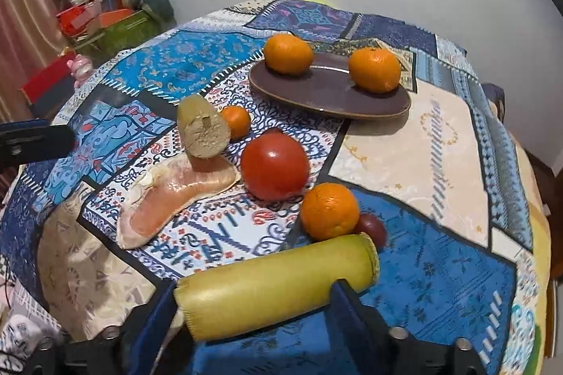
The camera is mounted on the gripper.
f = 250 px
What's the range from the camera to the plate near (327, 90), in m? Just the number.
0.252
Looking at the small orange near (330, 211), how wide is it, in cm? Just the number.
3.6
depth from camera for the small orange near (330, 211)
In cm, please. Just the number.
13.7
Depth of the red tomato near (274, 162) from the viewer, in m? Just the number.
0.153
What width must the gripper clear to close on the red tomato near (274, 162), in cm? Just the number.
4.6
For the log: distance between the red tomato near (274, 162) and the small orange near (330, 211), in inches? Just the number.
1.8
